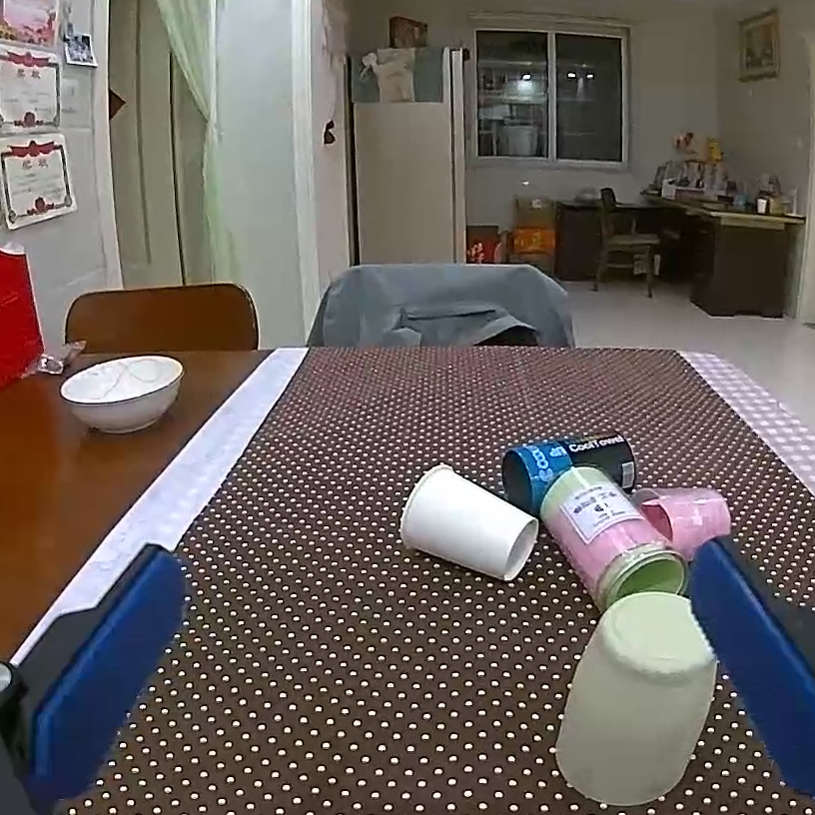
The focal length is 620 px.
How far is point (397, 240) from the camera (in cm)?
407.6
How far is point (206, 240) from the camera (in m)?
2.430
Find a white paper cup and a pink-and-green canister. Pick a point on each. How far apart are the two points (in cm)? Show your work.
White paper cup: pixel (468, 522), depth ≈ 44.3 cm
Pink-and-green canister: pixel (614, 533), depth ≈ 40.0 cm
Offset in the image plane ≈ 9.8 cm
Depth offset = 44.3 - 40.0 = 4.3 cm
Straight-line distance = sqrt(offset in the image plane^2 + depth offset^2) = sqrt(9.8^2 + 4.3^2) = 10.7 cm
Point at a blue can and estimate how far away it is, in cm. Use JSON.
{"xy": [530, 472], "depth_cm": 49.8}
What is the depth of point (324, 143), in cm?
273.9
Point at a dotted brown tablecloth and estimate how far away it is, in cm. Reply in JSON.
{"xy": [350, 703], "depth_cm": 33.4}
